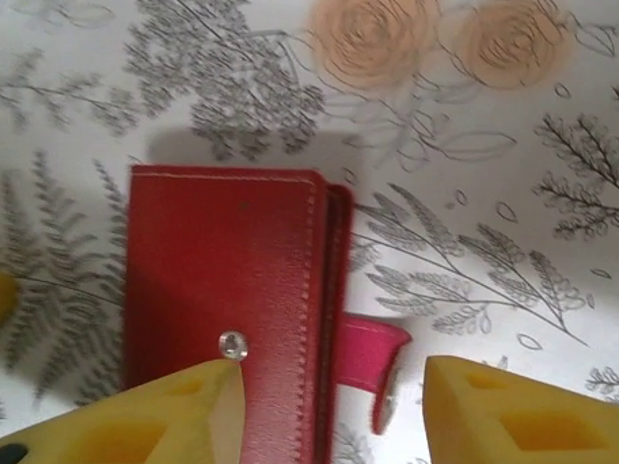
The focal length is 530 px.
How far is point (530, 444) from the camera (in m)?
0.073
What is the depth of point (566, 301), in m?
0.145
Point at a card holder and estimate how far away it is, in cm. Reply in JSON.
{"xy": [236, 251], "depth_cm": 15.7}
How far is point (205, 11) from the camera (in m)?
0.184
